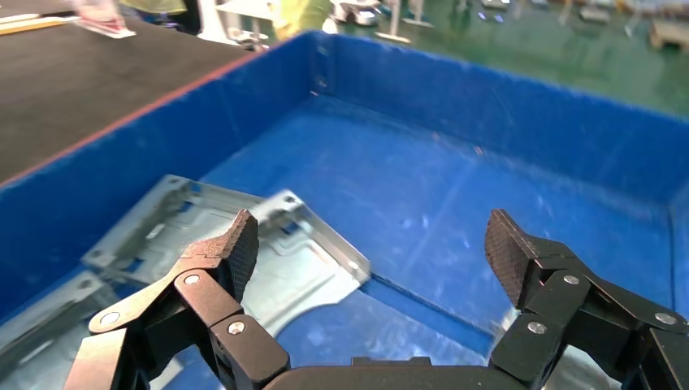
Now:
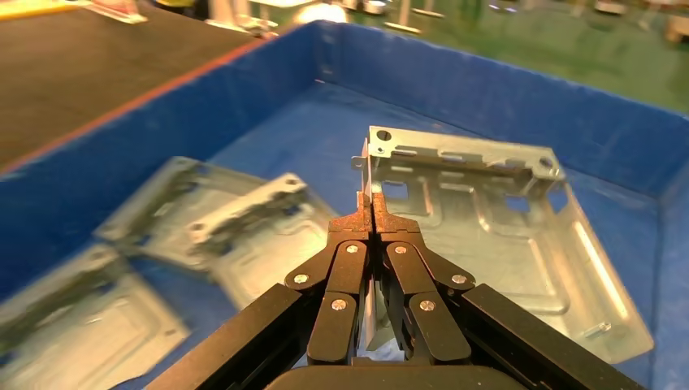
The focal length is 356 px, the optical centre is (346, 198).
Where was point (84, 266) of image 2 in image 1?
[70, 296]
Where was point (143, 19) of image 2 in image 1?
[132, 33]
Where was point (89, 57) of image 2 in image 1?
[78, 73]
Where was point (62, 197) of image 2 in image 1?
[46, 222]
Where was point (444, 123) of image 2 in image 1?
[442, 133]
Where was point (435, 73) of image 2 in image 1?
[432, 83]
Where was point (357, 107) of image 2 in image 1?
[354, 119]
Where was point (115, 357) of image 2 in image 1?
out of view
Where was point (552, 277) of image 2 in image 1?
hidden
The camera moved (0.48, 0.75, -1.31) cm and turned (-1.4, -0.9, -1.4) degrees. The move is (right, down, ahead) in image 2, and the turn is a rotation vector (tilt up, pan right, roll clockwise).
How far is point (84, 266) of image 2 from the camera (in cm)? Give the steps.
Match in image 1: (70, 296)
Lens distortion: small
Corrected for the turn = (70, 296) rotated by (1.4, 0.9, 1.4) degrees = (78, 279)
Parallax in y = 279 - 266 = 13 px
Pixels from centre = 279 - 198 = 81 px
Depth = (focal length * move down - pixels from centre * move ahead) / parallax = (356 * 0.75 - 81 * (-1.31)) / 13 = (267 - (-106.11)) / 13 = 373.11 / 13 = 28.7 cm
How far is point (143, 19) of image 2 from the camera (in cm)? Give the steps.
Match in image 1: (132, 33)
Lens distortion: small
Corrected for the turn = (132, 33) rotated by (1.4, 0.9, 1.4) degrees = (141, 19)
Parallax in x = 141 - 143 = -2 px, too small to triangulate
Estimated depth ~ 92.3 cm
